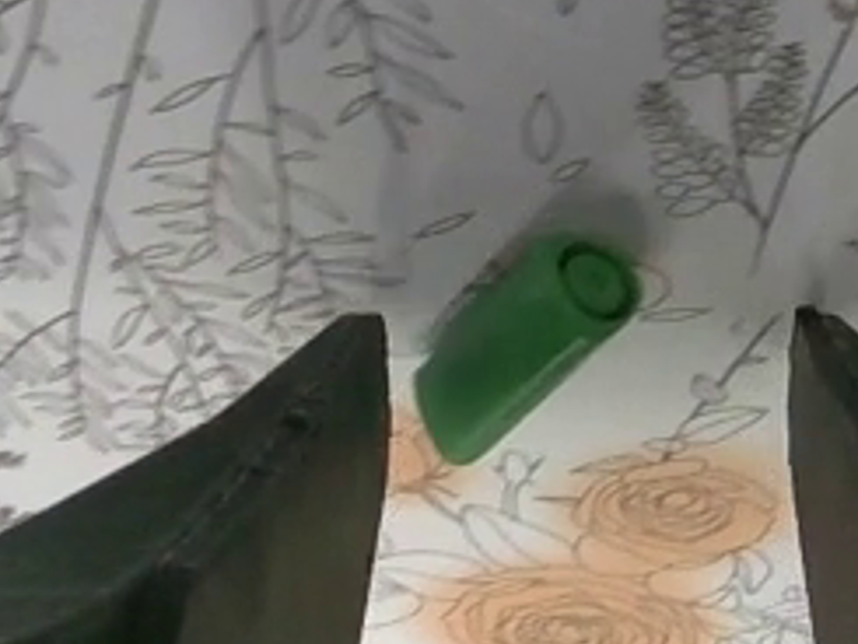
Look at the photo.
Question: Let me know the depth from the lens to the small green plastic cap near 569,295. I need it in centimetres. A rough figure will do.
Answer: 14 centimetres or so.

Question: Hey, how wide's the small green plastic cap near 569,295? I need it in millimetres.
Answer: Around 13 millimetres across.

